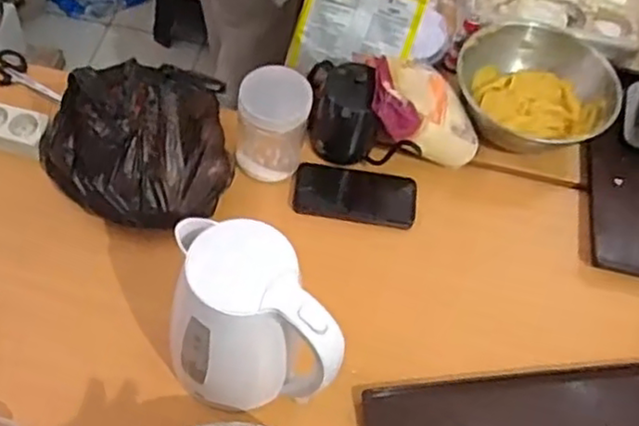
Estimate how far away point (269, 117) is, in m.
0.858
